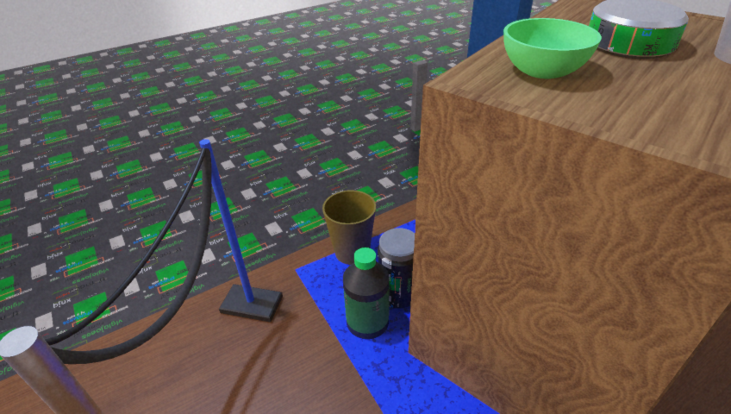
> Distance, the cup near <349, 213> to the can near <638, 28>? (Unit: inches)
About 20.9 inches.
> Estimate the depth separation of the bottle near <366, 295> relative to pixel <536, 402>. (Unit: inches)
About 3.6 inches.
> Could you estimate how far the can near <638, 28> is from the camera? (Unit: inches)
About 16.8 inches.
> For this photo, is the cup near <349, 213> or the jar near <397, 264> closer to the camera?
The jar.
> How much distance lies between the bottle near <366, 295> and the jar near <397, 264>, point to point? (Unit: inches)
About 2.8 inches.
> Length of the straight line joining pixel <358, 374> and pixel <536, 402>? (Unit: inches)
About 9.6 inches.
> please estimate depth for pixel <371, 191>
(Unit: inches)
About 98.6 inches.
